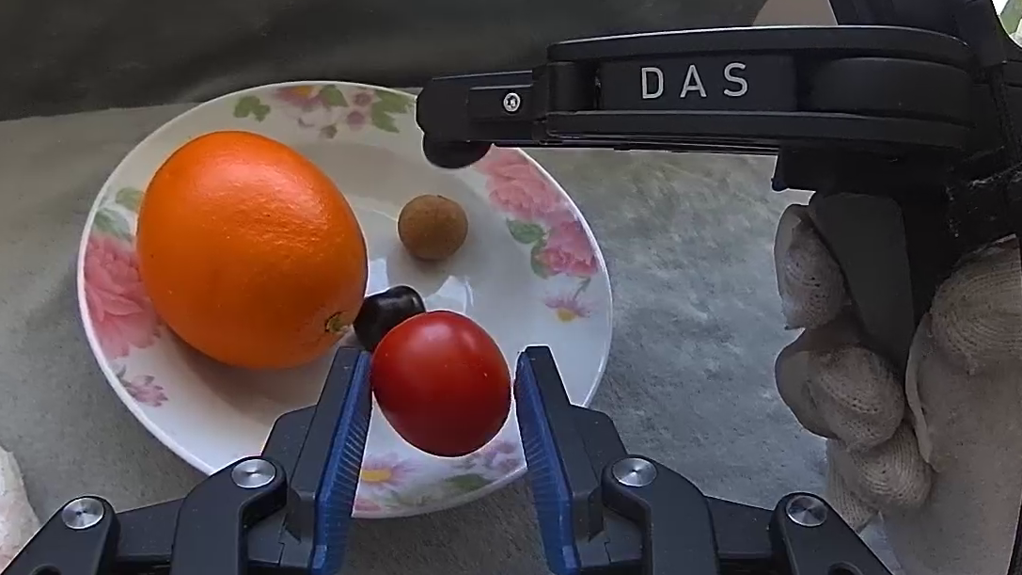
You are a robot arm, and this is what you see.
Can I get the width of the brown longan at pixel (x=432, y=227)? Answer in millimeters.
The real width of the brown longan at pixel (x=432, y=227) is roughly 27 mm.
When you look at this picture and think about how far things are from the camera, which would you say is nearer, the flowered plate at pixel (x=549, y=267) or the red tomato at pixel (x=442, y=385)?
Between the flowered plate at pixel (x=549, y=267) and the red tomato at pixel (x=442, y=385), the lens is nearest to the red tomato.
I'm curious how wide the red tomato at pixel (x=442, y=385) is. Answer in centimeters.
The red tomato at pixel (x=442, y=385) has a width of 2.8 cm.
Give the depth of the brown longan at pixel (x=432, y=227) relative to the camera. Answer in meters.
The brown longan at pixel (x=432, y=227) sits 0.213 m from the camera.
